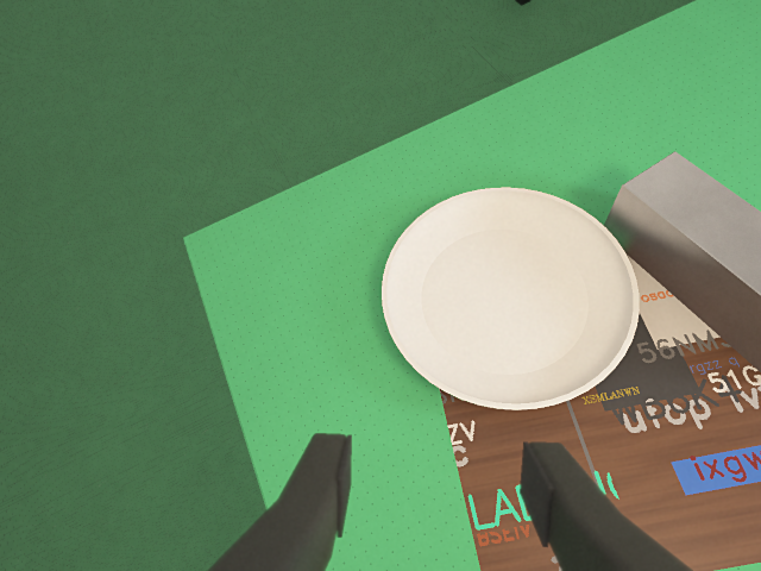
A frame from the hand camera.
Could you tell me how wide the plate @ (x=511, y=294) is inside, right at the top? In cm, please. 19.1
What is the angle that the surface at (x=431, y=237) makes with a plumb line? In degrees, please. 63
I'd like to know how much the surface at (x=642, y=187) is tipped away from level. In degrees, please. 0
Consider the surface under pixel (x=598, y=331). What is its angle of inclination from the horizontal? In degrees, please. 23
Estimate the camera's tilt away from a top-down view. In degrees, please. 29
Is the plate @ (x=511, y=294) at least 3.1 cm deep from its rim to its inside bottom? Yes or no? no
